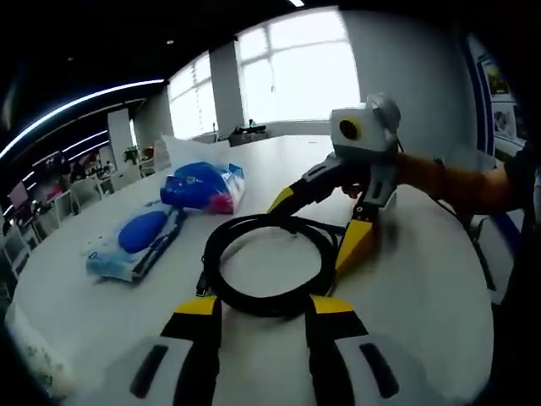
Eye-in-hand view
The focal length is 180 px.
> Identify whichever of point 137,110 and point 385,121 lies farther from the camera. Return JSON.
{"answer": "point 137,110"}
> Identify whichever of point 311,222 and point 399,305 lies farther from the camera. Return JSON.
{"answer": "point 311,222"}
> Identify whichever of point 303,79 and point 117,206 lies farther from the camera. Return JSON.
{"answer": "point 303,79"}
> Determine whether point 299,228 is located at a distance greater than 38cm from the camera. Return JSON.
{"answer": false}
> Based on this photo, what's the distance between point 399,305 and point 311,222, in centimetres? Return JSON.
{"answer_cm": 13.8}
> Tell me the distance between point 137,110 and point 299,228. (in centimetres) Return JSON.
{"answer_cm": 714.0}
